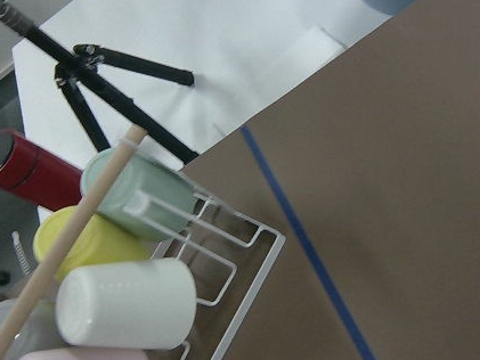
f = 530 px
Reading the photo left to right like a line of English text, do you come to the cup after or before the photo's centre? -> before
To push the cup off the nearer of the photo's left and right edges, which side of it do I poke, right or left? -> right
